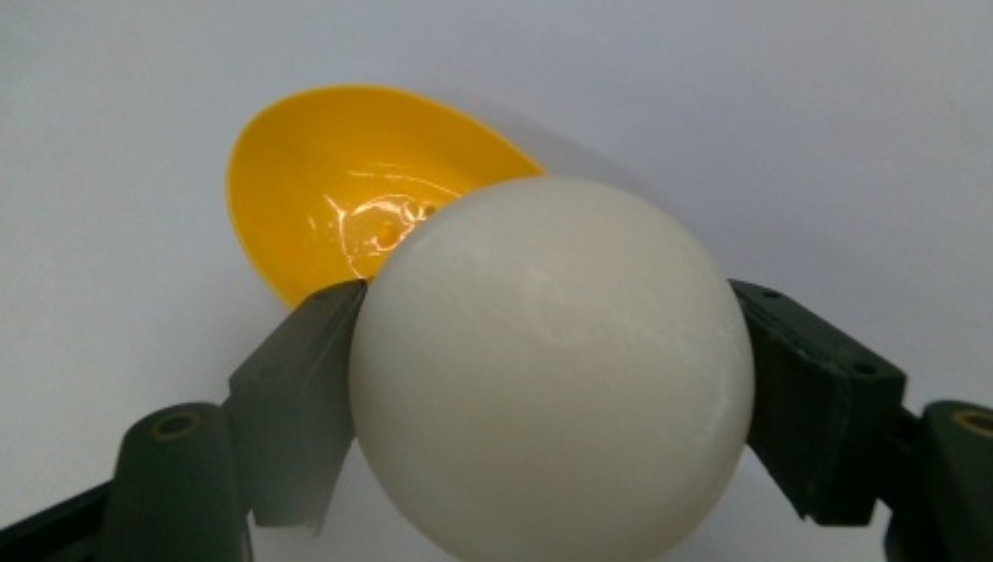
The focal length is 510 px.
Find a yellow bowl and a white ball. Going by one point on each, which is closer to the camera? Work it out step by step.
Yellow bowl: at (357, 158), depth ≈ 17.6 cm
White ball: at (553, 380), depth ≈ 6.4 cm
Depths: 6.4 < 17.6
Closer: white ball
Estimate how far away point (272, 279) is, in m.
0.151
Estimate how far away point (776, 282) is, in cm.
18.0
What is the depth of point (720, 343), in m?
0.070
